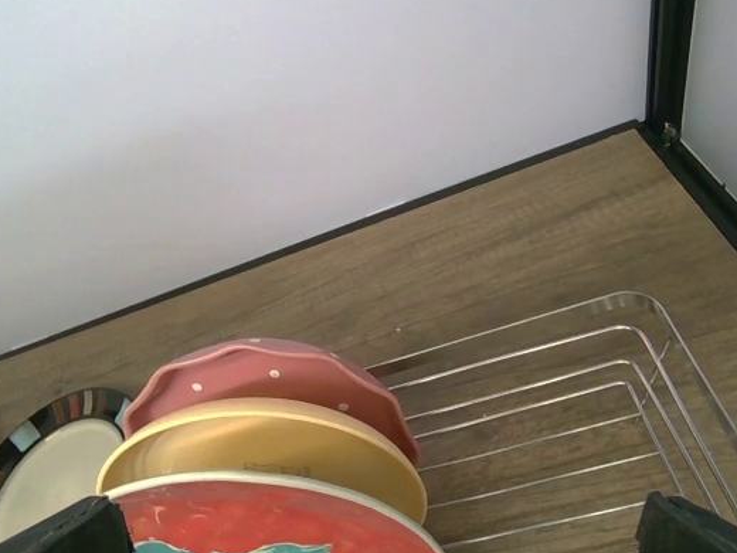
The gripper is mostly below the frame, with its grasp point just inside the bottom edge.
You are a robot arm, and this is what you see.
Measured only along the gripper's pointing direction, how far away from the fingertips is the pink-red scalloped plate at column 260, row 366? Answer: 22.4 centimeters
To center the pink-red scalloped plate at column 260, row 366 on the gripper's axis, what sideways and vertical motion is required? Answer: 7.3 centimeters left, 9.1 centimeters down
